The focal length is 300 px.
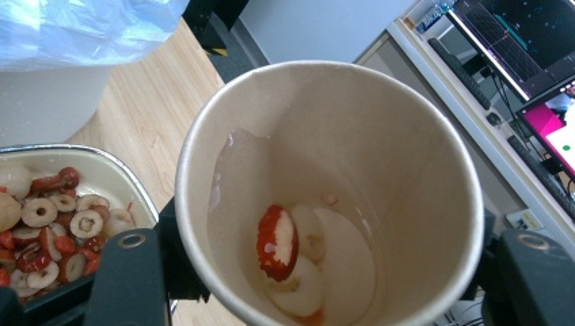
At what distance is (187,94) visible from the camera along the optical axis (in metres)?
0.470

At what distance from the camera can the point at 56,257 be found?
0.162 m

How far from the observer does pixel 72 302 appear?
6.4 cm

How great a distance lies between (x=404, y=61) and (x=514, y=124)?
698mm

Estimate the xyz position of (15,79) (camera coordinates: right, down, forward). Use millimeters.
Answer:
(-176, -55, 191)

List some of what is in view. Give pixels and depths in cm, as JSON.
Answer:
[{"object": "paper cup", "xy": [332, 197], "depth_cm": 13.9}]

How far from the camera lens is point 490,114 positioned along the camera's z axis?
1280 millimetres

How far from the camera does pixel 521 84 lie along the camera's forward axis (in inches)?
55.63

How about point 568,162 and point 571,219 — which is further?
point 568,162

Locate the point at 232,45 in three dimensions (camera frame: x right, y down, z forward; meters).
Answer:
(-0.321, -0.708, 1.759)

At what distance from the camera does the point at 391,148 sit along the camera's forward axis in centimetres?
10.4

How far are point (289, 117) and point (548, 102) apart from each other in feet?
5.732

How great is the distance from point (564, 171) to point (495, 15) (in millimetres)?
809

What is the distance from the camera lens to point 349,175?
12.8 cm

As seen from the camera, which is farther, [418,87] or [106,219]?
[418,87]

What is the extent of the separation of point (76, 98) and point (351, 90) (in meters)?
0.273

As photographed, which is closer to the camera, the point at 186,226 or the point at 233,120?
the point at 186,226

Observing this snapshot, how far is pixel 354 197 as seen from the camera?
0.132 meters
